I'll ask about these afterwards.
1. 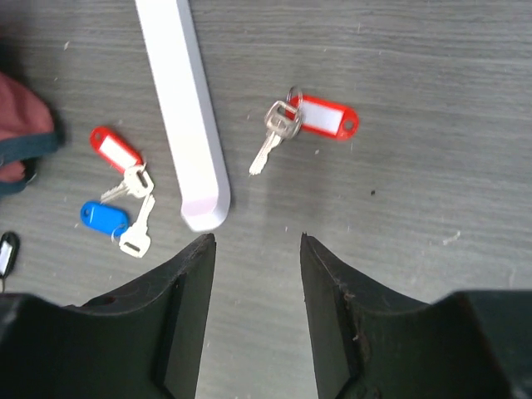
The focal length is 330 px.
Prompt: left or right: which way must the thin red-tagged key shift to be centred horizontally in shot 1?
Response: right

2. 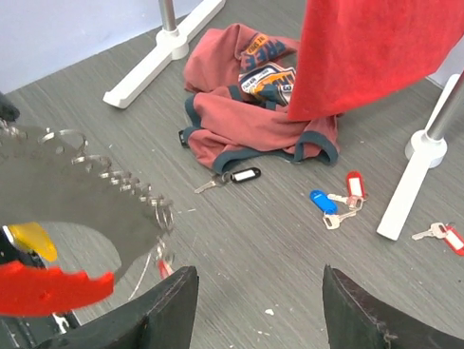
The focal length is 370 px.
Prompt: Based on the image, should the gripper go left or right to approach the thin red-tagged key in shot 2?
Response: right

